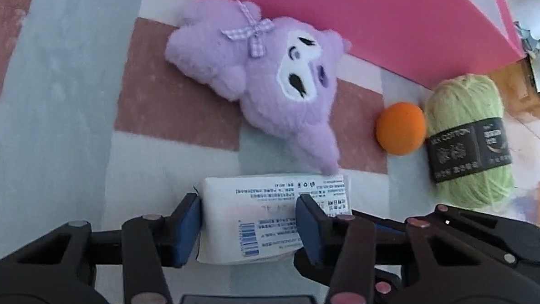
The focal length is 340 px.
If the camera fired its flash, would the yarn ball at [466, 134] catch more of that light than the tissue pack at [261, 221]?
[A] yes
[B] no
B
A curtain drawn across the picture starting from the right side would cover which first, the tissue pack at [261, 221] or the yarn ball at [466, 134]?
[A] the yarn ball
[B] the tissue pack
A
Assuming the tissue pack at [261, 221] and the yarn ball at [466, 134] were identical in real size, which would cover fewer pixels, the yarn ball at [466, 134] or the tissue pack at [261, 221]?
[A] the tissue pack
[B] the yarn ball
B
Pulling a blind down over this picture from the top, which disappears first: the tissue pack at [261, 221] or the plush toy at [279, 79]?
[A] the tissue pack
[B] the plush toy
B
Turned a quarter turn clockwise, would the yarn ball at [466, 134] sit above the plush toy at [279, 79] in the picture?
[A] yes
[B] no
B
